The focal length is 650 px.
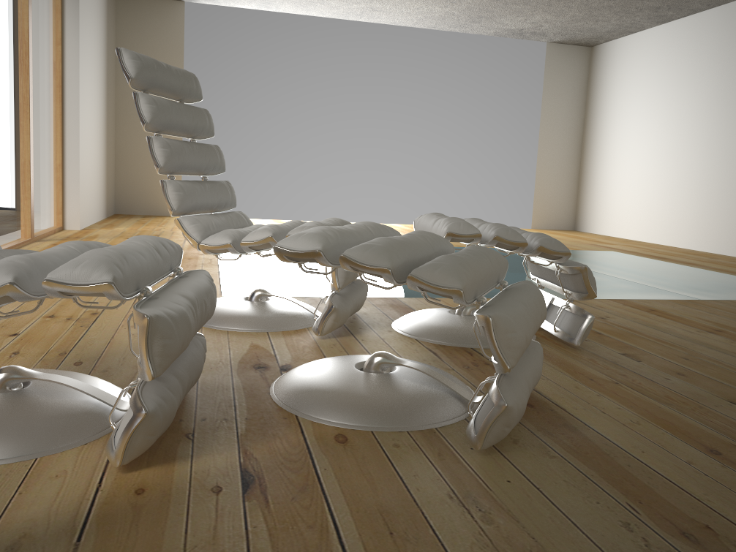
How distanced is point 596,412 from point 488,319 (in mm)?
552

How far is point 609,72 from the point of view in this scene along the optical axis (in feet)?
26.7

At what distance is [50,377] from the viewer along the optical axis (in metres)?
1.43

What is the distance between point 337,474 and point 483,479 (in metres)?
0.28

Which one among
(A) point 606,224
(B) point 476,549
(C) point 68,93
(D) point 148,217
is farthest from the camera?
(A) point 606,224

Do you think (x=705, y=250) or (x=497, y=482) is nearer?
(x=497, y=482)

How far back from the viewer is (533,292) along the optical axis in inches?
65.4

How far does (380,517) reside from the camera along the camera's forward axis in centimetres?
109

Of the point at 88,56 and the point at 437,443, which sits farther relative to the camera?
the point at 88,56

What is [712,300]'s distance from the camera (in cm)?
354

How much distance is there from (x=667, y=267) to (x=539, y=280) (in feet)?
9.28

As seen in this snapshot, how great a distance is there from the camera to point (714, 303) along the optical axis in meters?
3.45

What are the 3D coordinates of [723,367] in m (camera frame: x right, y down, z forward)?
(1.18, 0.30, 2.16)

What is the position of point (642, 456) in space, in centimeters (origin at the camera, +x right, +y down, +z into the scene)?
(59, 39, 140)

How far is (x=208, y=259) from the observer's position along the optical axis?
407cm

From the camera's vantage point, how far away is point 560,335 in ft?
7.66

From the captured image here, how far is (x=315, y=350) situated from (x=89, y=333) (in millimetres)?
764

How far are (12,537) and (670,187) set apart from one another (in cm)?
733

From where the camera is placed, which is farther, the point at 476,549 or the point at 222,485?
the point at 222,485

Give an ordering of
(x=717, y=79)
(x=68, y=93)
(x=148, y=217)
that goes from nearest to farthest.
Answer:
(x=68, y=93)
(x=717, y=79)
(x=148, y=217)

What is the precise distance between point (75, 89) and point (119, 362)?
420cm

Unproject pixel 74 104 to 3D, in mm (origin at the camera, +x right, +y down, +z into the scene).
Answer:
(-2415, -1413, 5290)

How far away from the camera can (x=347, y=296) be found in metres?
2.41
